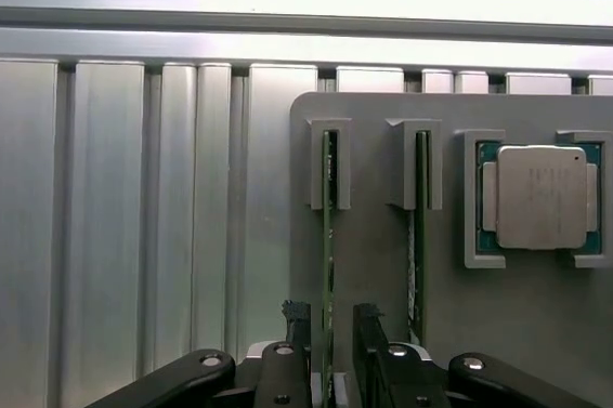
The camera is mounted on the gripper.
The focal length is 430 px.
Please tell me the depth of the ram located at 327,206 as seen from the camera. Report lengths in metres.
0.17 metres
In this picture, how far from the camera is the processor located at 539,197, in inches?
7 inches
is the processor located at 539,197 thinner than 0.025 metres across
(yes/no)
No
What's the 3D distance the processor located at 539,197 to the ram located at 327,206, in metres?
0.09 metres
